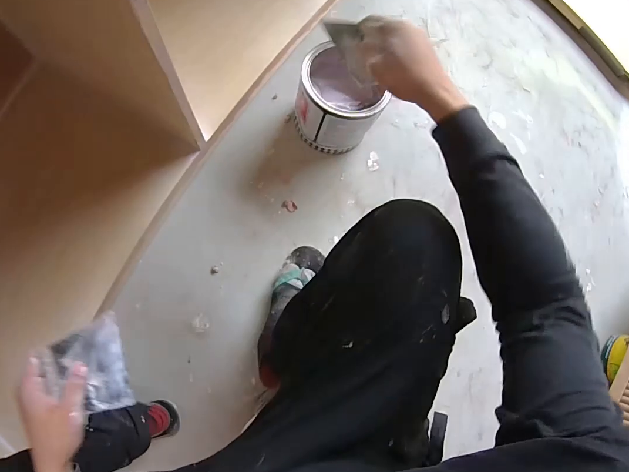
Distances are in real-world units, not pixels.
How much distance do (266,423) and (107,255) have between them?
454 millimetres

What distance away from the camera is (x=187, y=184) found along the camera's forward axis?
71.3cm

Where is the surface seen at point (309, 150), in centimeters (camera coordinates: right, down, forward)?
(-1.0, -18.2, 75.8)

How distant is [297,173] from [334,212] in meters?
0.112

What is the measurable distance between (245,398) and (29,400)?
0.500 meters

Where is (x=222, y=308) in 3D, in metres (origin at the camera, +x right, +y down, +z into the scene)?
(-0.185, 0.147, 0.709)

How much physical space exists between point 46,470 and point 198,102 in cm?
159.0

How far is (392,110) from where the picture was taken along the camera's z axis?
30.75 inches

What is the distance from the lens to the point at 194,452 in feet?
2.141

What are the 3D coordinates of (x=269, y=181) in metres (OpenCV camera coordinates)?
(-0.092, -0.115, 0.748)

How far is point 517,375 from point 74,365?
419 mm

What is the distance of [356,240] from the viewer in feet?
1.292

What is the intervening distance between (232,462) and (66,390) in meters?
0.205

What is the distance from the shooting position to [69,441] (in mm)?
248

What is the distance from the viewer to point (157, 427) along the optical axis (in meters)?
0.609

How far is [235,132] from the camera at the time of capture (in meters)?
0.746

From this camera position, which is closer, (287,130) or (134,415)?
(134,415)

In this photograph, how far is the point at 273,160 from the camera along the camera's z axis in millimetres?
749

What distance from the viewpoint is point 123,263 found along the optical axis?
62.1 centimetres
